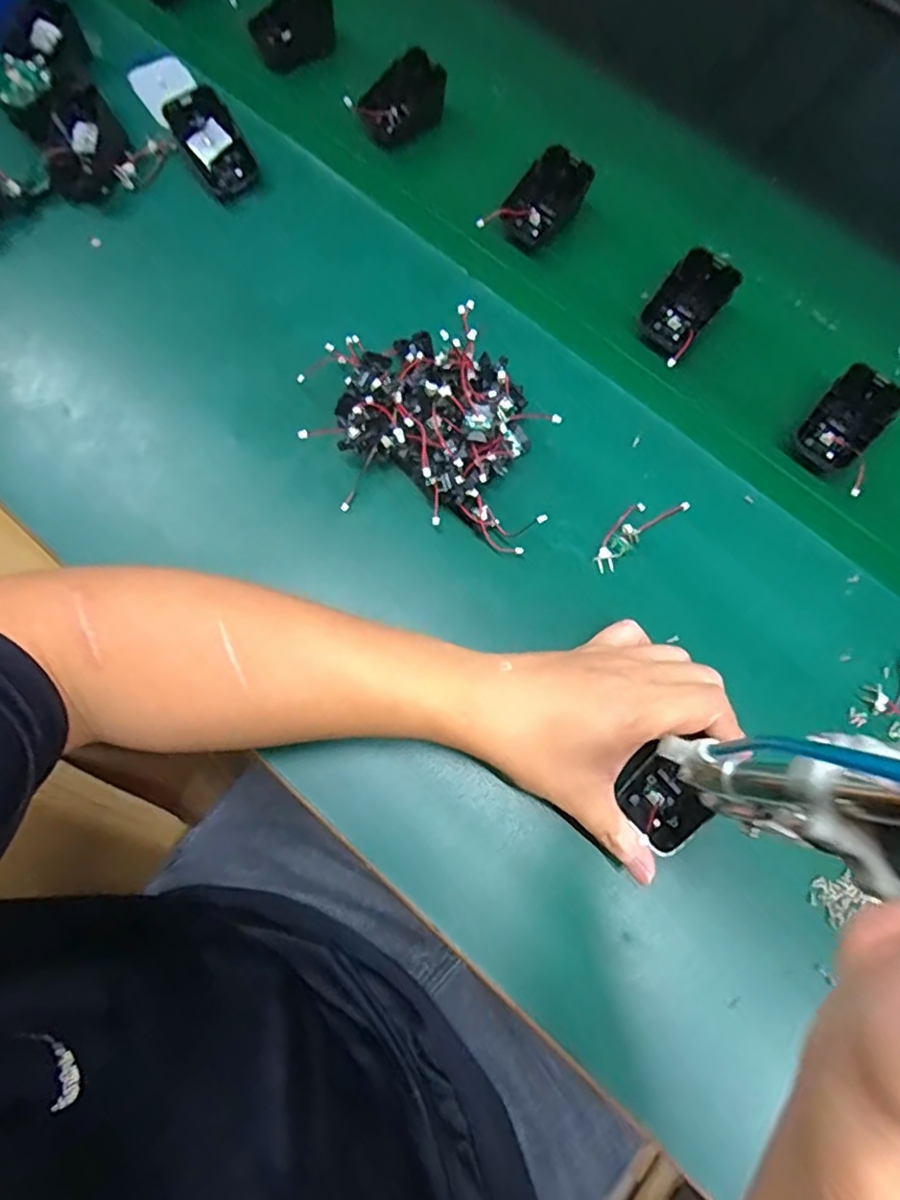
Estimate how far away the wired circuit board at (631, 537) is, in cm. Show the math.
Edges: (599, 572), (687, 501)
Physical size ≈ 7.6 cm
Apparent size = √((687 - 599)² + (572 - 501)²) = 113 px
Focal length ≈ 640 px
Depth = focal length · physical size / apparent size = 640 · 7.6 / 113 = 43.0 cm
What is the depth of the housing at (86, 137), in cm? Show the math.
Edges: (89, 84), (89, 204)
Physical size ≈ 9.1 cm
Apparent size = 204 - 84 = 120 px
Depth = focal length · physical size / apparent size = 640 · 9.1 / 120 = 48.5 cm
